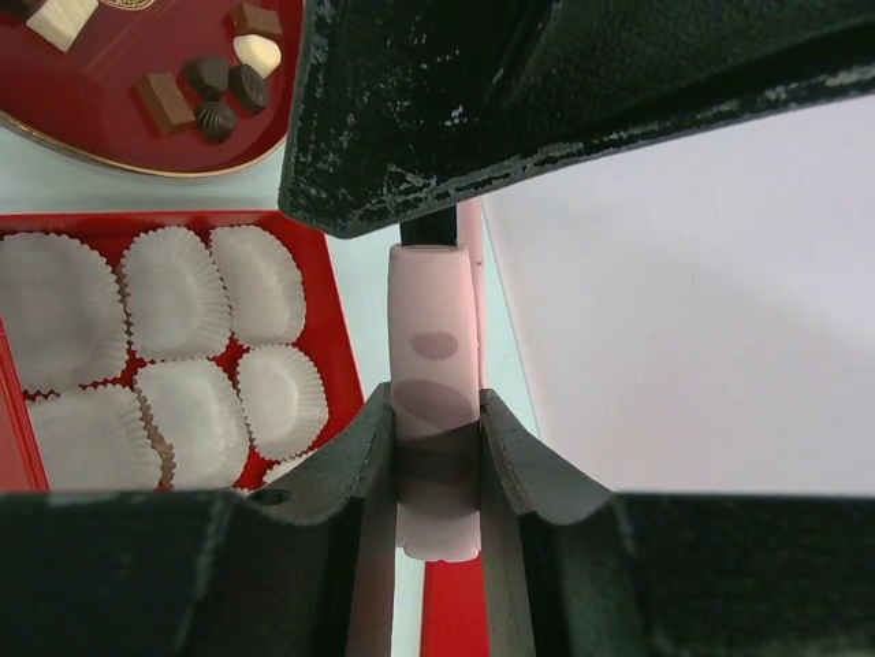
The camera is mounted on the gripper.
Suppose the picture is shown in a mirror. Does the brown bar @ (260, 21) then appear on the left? no
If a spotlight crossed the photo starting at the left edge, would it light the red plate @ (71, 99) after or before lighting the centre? before
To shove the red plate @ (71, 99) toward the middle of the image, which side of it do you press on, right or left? left
